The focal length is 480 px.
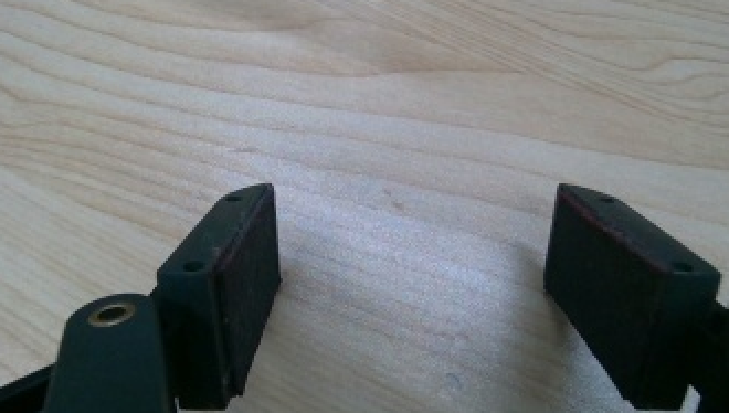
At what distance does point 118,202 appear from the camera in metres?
0.12

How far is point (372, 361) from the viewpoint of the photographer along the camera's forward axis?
10.0cm

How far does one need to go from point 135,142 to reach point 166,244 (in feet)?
0.11

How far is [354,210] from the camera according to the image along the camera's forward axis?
0.12 metres

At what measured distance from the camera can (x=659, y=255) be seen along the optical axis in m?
0.07

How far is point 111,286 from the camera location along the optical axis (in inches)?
4.30

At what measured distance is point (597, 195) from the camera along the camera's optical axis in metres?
0.09

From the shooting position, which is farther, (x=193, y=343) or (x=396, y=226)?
(x=396, y=226)

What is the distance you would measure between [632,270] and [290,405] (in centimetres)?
6.8

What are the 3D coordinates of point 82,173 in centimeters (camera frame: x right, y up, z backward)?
(-7.2, 0.8, -12.3)

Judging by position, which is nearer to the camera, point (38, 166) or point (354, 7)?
point (38, 166)

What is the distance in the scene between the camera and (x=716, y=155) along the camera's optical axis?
0.405 feet

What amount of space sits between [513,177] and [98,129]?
11.1 cm

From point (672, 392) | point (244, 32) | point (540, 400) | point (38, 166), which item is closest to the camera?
point (672, 392)

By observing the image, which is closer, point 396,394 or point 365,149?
point 396,394

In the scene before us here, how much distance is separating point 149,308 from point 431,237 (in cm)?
6.6

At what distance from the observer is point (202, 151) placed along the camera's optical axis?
126 mm

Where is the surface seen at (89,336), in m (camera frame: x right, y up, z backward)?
(-0.034, -0.016, -0.060)

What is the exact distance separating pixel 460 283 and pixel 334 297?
0.03 meters

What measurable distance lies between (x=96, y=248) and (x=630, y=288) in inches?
4.37

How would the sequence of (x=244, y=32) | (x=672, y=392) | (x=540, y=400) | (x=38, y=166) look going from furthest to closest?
(x=244, y=32) > (x=38, y=166) > (x=540, y=400) > (x=672, y=392)

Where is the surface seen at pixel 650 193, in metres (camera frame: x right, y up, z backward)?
(0.072, 0.003, -0.118)

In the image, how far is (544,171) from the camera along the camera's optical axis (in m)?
0.12
